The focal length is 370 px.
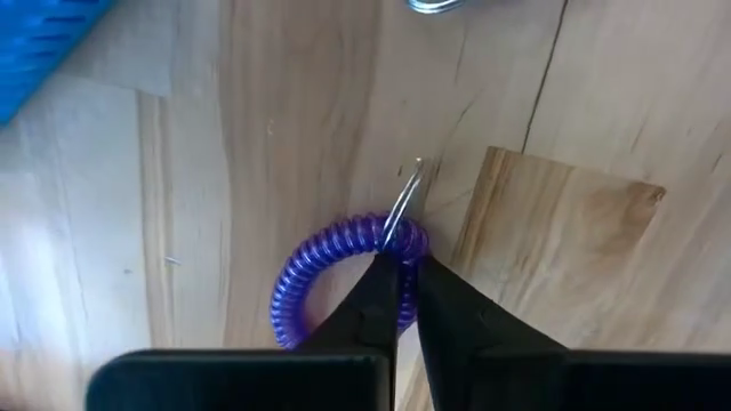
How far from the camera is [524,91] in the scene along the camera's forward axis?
8.0 cm

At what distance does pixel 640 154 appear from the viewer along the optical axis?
3.11 inches

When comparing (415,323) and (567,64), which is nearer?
(567,64)

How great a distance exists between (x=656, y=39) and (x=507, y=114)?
30mm

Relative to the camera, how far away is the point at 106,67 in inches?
3.97

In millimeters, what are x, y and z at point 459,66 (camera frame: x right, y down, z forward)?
(20, -31, 81)

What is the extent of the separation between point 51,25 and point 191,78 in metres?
0.031

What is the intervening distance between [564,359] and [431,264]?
0.058 m

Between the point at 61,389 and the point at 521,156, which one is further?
the point at 61,389

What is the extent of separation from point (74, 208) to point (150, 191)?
0.032 metres

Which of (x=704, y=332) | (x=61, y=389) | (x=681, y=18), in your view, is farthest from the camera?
(x=61, y=389)

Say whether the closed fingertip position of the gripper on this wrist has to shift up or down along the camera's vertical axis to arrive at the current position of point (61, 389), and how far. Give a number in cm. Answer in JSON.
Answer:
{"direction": "down", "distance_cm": 6.1}

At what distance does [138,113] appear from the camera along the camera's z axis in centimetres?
10.4

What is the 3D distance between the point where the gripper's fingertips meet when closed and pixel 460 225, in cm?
2.5

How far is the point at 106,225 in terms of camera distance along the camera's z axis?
0.397ft

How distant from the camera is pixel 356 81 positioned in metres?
0.087

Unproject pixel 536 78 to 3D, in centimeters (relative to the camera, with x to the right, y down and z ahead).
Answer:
(3.6, -2.8, 7.9)

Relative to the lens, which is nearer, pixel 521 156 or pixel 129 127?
pixel 521 156

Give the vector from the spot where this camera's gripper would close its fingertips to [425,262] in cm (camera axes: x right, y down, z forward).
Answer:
(0.5, -0.5, -1.5)

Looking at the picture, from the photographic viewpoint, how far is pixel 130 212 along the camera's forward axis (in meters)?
0.117

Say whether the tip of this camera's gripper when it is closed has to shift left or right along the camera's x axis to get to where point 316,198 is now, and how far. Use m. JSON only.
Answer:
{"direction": "left", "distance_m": 0.024}

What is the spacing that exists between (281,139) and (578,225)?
3.01 inches

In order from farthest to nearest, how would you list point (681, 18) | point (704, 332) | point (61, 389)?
point (61, 389) > point (704, 332) > point (681, 18)

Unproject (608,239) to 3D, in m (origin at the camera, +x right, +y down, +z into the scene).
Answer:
(0.057, 0.007, 0.086)

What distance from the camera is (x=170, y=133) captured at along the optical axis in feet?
0.341

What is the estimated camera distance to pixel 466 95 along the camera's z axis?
0.083 m

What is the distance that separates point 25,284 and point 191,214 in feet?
0.285
